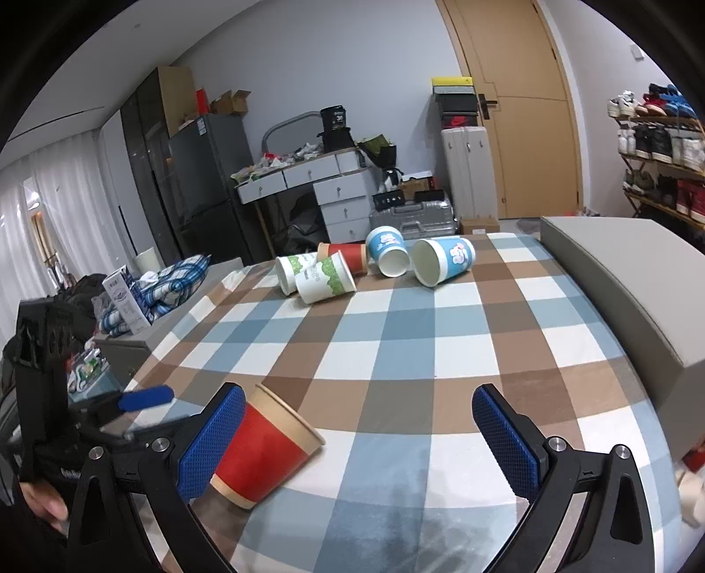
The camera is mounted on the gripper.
Distance of the spot at column 465, row 102 from the lens in cm?
It's roughly 119.3 cm from the lens.
Depth-wise, which is further back, the spot at column 337, row 91 or the spot at column 235, row 362?
The spot at column 337, row 91 is farther.
How distant is the spot at column 337, row 91 from the spot at column 235, row 362 in cm?
They're about 208.4 cm apart.
Compare the depth of the spot at column 546, row 361 and the spot at column 349, row 225; which is closer to the camera?
The spot at column 546, row 361 is closest.
distance from camera to the spot at column 423, row 308 in cm?
Close to 34.2 cm.
